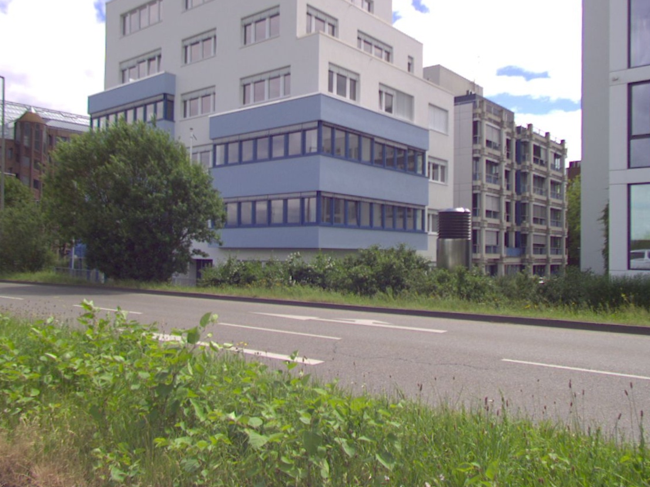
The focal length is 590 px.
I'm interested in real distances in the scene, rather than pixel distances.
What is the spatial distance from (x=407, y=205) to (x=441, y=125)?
8.97m

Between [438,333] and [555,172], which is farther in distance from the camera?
[555,172]

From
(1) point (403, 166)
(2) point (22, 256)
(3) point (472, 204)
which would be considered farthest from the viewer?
(3) point (472, 204)

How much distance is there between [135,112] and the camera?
137 feet

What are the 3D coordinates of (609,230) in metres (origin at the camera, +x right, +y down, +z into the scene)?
(10.55, -0.48, 22.03)

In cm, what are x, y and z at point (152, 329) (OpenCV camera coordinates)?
(-314, 152, 1062)

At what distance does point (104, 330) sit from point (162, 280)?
11.1 meters

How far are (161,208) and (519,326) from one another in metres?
13.1

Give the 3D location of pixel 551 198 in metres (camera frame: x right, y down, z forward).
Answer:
(29.25, -5.74, 76.61)

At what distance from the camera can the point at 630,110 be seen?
2109 centimetres

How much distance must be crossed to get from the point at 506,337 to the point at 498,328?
3.13 feet

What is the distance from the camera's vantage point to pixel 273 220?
33.4 meters

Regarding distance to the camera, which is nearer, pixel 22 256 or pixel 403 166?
pixel 22 256

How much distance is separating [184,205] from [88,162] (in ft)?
12.1

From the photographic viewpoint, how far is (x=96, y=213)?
67.6ft

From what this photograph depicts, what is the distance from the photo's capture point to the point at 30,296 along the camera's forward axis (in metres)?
18.9

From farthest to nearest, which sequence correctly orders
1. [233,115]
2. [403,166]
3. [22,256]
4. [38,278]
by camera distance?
[403,166], [233,115], [22,256], [38,278]

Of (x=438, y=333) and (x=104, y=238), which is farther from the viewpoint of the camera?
(x=104, y=238)

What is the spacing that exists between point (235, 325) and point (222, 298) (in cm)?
548

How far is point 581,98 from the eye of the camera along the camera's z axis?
90.5 ft

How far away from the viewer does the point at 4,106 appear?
2845 cm

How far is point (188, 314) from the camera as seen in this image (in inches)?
521

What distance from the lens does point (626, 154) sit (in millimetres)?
20931
